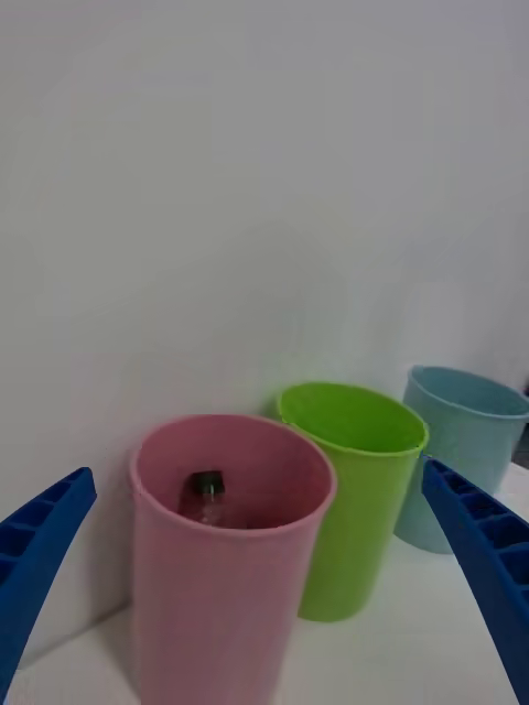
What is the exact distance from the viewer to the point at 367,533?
17.37 inches

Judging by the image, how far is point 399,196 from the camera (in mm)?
559

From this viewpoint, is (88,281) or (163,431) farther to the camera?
(163,431)

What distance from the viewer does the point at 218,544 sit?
28.3 centimetres

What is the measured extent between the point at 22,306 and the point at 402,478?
1.217 feet

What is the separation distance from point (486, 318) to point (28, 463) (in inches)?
31.90

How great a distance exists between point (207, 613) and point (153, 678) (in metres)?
0.10

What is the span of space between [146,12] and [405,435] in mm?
456

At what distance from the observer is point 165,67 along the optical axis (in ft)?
1.05

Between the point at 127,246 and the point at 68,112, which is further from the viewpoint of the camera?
the point at 127,246

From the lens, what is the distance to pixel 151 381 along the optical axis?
1.285ft

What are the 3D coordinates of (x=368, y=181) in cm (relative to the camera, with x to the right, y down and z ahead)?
(12.6, -20.6, 51.2)

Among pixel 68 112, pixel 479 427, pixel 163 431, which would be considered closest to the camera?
pixel 68 112

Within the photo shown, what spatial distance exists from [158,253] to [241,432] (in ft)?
0.62

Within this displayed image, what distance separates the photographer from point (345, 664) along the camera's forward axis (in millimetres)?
431

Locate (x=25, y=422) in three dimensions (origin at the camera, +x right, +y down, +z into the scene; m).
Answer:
(-0.180, 0.051, 0.326)

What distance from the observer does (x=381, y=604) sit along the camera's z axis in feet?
1.66

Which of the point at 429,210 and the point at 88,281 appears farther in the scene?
the point at 429,210

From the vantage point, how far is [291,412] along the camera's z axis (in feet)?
1.69

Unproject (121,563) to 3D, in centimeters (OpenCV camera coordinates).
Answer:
(-14.1, 20.9, 43.1)

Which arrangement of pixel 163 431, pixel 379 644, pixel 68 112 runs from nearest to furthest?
1. pixel 68 112
2. pixel 163 431
3. pixel 379 644

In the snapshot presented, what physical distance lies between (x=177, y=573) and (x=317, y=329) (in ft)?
1.04

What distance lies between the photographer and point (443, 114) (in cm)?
57.2
